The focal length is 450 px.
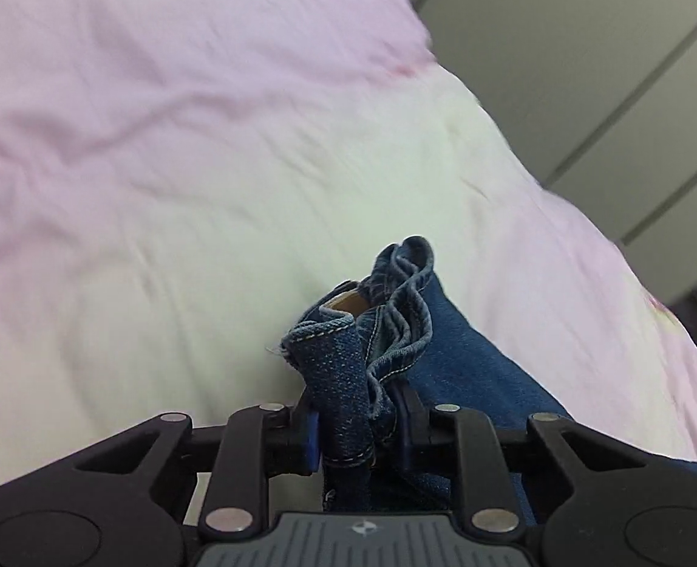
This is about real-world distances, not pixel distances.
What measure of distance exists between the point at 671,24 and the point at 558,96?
1.820 feet

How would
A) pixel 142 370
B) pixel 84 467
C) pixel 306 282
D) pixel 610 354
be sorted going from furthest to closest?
pixel 610 354 → pixel 306 282 → pixel 142 370 → pixel 84 467

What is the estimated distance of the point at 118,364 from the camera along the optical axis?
0.20m

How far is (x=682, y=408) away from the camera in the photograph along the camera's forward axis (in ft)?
1.72

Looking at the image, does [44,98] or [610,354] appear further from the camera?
[610,354]

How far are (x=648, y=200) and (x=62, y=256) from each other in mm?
1885

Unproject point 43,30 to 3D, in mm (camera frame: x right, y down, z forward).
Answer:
(-211, -171, 218)

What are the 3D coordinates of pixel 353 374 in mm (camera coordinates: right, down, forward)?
(1, 24, 118)

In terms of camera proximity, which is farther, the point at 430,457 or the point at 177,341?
the point at 177,341

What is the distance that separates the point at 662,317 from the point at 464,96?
1.689 feet

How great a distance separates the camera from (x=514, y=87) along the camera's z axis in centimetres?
149.8

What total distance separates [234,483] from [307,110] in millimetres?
368

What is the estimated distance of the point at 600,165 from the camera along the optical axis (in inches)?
59.31

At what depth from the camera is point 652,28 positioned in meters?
1.14

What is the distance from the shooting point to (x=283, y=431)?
97 mm

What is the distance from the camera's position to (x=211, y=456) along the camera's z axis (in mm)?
89

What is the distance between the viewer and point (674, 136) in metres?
1.31

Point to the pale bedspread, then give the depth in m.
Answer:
(118, 116), 0.258 m
